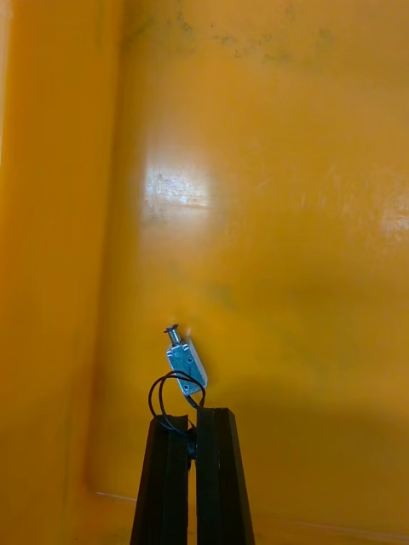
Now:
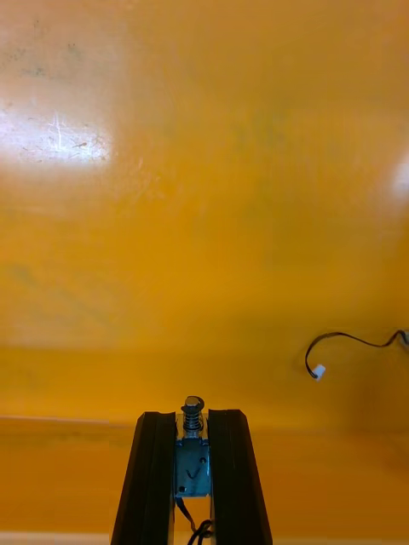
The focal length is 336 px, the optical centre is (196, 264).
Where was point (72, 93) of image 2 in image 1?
[318, 81]
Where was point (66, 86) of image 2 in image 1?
[313, 74]
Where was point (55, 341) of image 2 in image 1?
[247, 394]
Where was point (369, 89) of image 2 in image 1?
out of view
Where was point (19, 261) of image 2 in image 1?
[220, 280]
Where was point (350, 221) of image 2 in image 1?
out of view
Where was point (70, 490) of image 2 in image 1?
out of view
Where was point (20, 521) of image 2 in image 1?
out of view
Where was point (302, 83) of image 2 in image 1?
out of view
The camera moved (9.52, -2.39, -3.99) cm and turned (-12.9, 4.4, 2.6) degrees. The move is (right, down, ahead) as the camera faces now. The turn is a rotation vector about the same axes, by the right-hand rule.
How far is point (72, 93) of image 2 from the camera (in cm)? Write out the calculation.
Match in image 1: (318, 81)
Lens distortion: small
Without the rotation = (318, 81) rotated by (12.9, -4.4, -2.6) degrees = (296, -32)
Shift in x = 296 - 72 = 224 px
Pixels from centre = 296 - 196 = 100 px
Depth = (focal length * move right - pixels from centre * move ahead) / shift = (336 * 9.52 - 100 * (-3.99)) / 224 = (3198.72 - (-399)) / 224 = 3597.72 / 224 = 16.1 cm
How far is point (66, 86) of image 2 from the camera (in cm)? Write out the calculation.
Match in image 1: (313, 74)
Lens distortion: small
Without the rotation = (313, 74) rotated by (12.9, -4.4, -2.6) degrees = (291, -41)
Shift in x = 291 - 66 = 225 px
Pixels from centre = 291 - 196 = 95 px
Depth = (focal length * move right - pixels from centre * move ahead) / shift = (336 * 9.52 - 95 * (-3.99)) / 225 = (3198.72 - (-379.05)) / 225 = 3577.77 / 225 = 15.9 cm
